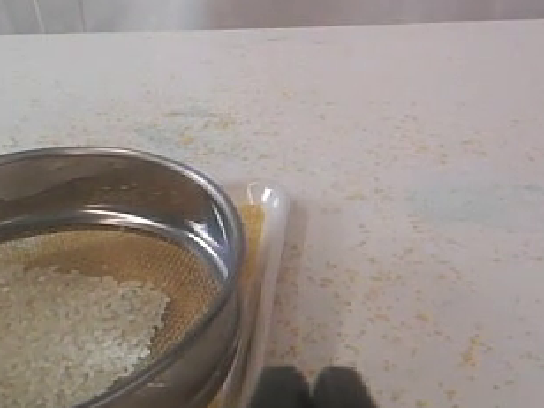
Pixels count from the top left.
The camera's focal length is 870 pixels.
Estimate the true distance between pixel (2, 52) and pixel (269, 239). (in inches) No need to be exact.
~17 inches
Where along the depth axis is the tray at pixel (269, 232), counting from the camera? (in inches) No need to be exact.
~19 inches
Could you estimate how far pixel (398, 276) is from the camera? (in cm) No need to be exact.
~43 centimeters
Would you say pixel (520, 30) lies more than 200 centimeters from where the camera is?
No
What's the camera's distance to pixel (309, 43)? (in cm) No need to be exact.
~73 centimeters
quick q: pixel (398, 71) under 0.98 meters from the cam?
Yes
